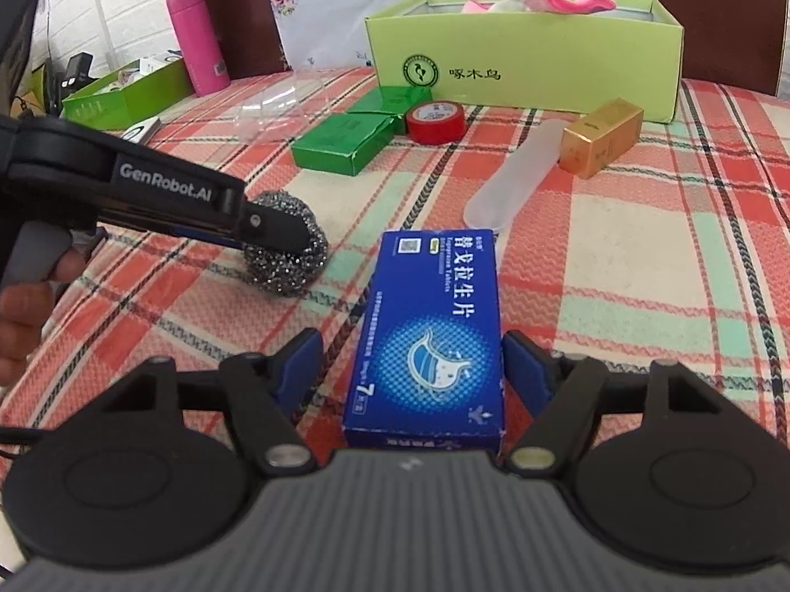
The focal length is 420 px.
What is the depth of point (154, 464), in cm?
4.7
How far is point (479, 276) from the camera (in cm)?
14.4
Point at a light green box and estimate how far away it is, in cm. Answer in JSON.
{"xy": [493, 59], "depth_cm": 32.8}
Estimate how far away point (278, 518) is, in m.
0.042
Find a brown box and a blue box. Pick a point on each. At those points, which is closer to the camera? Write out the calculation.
Brown box: pixel (606, 132), depth ≈ 25.0 cm
Blue box: pixel (425, 386), depth ≈ 11.3 cm
Comparison: 11.3 < 25.0
Closer to the camera: blue box
